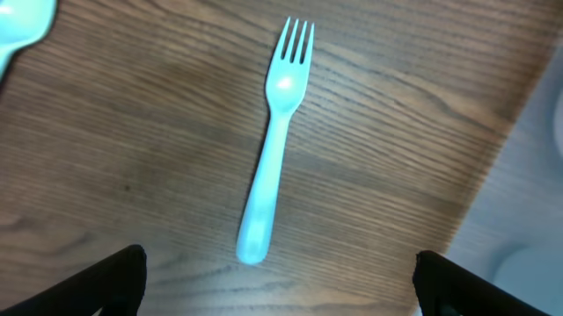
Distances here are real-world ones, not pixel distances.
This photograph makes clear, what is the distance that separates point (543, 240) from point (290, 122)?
0.736ft

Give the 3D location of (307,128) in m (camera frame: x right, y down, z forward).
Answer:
(0.016, -0.020, 0.190)

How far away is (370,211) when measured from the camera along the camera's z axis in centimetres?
20.5

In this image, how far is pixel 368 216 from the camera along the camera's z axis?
0.20 m

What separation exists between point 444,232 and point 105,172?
242mm

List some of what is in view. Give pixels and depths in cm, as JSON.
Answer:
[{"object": "teal fork", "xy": [274, 140], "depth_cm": 18.0}, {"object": "teal spoon bowl", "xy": [21, 21], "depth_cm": 15.6}]

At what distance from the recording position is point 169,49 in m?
0.17

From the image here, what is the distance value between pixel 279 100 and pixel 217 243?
10.5 centimetres

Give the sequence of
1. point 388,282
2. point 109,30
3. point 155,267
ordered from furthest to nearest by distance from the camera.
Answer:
point 388,282 → point 155,267 → point 109,30

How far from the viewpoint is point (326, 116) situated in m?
0.19

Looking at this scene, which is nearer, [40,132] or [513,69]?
[40,132]

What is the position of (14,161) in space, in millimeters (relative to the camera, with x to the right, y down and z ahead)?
(-164, 1, 173)

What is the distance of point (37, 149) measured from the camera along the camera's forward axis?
173 millimetres

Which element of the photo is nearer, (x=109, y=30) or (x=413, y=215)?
(x=109, y=30)

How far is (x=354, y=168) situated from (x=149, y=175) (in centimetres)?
13.7

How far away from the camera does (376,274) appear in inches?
8.42

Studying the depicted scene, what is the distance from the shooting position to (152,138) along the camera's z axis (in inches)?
7.08

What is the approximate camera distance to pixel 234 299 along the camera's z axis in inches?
8.04
